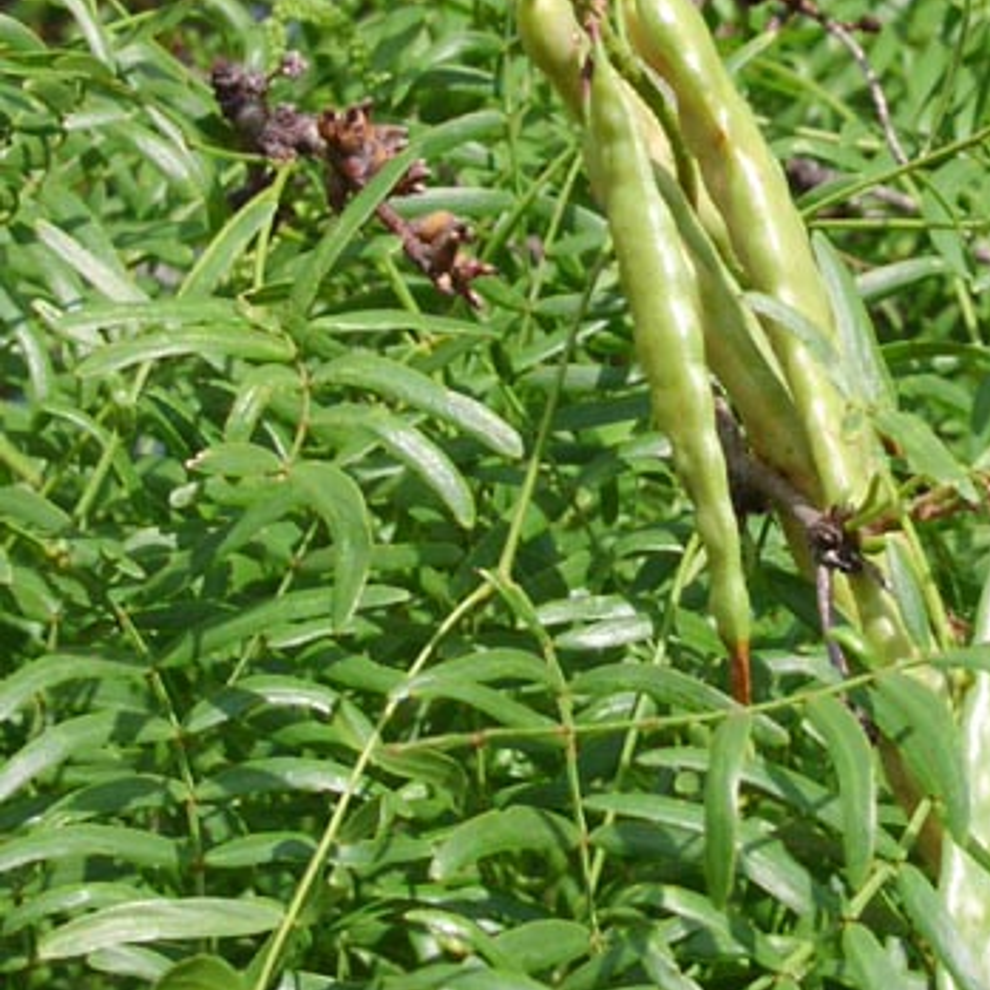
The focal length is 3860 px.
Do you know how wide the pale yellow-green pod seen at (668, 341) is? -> Roughly 1.2 cm.
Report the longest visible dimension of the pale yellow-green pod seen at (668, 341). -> Roughly 12.1 cm.
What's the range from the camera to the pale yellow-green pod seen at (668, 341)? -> Roughly 70.0 cm.
